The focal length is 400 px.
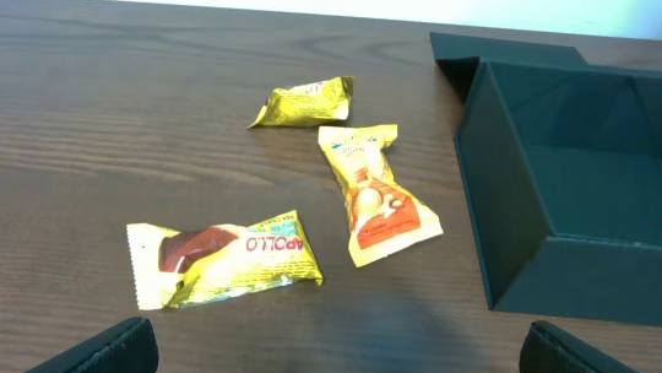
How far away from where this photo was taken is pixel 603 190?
333mm

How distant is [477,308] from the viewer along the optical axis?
0.249 metres

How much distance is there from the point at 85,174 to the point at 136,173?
3.9 cm

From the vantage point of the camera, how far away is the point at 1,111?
0.371 m

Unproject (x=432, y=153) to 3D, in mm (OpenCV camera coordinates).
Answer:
(91, -29, 359)

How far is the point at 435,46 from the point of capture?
1.694 feet

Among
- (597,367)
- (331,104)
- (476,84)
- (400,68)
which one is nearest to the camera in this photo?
(597,367)

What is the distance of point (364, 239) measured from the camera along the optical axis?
27.2cm

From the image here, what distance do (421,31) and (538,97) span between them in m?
0.259

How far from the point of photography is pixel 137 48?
0.473 metres

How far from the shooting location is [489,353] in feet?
0.747

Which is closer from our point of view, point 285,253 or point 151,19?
point 285,253

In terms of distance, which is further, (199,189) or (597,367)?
(199,189)

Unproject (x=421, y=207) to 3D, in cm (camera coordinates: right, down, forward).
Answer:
(6.2, 1.5, 27.4)

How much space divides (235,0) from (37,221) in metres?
0.417

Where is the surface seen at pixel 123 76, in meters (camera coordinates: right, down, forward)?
(-0.219, -0.116, 0.424)

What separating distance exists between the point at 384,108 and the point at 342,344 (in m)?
0.251

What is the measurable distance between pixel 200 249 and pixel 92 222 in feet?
0.341

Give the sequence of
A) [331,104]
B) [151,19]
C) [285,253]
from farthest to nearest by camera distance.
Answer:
[151,19] → [331,104] → [285,253]

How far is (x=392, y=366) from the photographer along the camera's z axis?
22.0cm

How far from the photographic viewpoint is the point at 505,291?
23.2cm

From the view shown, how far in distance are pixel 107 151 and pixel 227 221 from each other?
135 millimetres

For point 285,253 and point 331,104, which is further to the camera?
point 331,104
